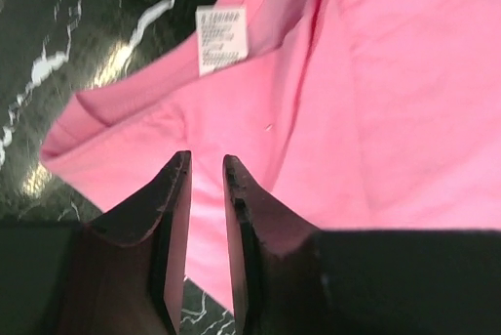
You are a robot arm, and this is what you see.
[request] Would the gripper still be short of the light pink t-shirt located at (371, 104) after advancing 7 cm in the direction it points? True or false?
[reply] True.
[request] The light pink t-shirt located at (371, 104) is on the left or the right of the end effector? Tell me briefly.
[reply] Right!
